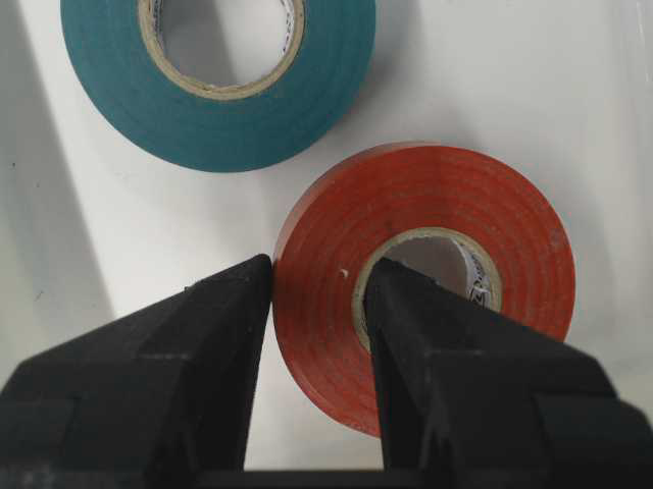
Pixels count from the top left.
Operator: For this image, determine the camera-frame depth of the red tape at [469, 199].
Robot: 0.146 m
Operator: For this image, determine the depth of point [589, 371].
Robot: 0.083 m
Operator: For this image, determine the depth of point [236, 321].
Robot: 0.123 m
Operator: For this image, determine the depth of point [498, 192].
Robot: 0.147 m
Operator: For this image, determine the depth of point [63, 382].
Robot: 0.083 m
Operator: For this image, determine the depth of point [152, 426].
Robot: 0.082 m
